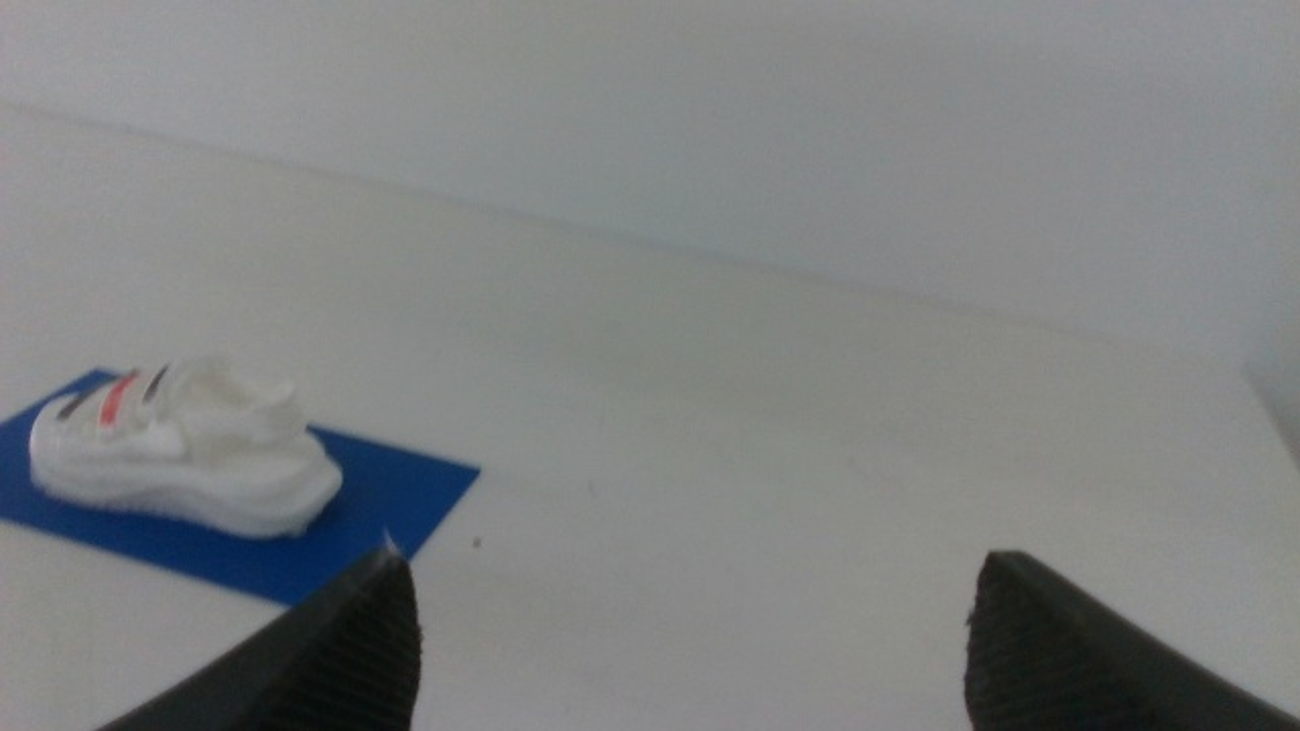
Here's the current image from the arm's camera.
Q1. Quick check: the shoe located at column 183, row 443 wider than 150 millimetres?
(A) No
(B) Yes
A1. A

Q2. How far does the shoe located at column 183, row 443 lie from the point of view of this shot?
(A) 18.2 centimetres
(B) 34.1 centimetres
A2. B

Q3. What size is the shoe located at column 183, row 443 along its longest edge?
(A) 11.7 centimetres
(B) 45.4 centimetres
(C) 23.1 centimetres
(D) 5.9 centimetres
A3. A

